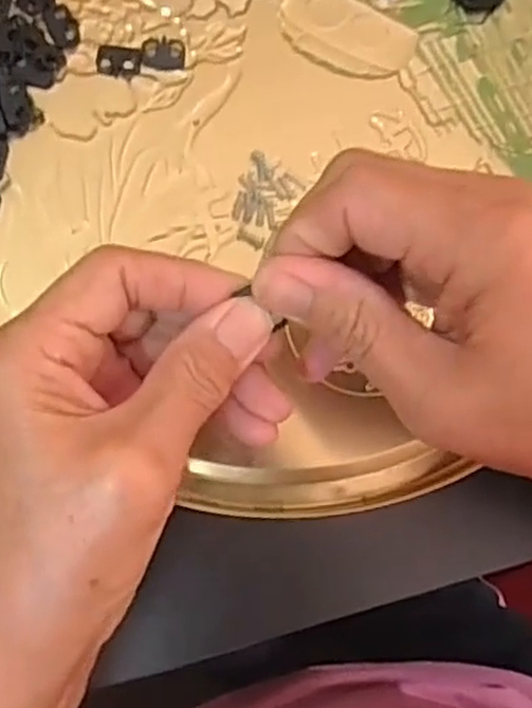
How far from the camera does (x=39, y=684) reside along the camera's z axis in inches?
8.04

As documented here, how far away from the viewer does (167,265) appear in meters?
0.222

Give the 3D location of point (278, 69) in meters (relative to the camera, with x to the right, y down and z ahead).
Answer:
(0.005, -0.119, 0.325)

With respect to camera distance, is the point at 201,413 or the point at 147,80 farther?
the point at 147,80

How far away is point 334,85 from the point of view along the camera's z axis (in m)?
0.325

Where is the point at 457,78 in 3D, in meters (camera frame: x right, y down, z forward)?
(0.080, -0.116, 0.331)

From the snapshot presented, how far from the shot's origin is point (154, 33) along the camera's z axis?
1.051ft

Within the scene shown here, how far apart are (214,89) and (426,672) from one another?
307mm

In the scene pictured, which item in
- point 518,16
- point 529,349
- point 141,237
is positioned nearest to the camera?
point 529,349

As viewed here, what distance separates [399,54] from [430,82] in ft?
0.058

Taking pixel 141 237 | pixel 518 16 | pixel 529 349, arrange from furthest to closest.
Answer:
pixel 518 16
pixel 141 237
pixel 529 349

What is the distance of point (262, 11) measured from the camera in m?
0.328

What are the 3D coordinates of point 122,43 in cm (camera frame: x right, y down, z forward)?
(-6.0, -13.0, 32.0)

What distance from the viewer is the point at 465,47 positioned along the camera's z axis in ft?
1.095

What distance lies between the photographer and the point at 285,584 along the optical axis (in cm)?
47.4

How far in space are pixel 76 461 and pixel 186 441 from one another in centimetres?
3.1

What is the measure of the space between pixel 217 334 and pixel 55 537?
72 mm

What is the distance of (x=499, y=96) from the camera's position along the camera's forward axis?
0.332 meters

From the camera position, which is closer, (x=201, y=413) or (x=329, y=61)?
(x=201, y=413)

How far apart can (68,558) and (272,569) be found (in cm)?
29.3

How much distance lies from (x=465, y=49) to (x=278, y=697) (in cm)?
31.7

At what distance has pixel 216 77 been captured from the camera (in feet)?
1.056

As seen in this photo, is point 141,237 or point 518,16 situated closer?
point 141,237
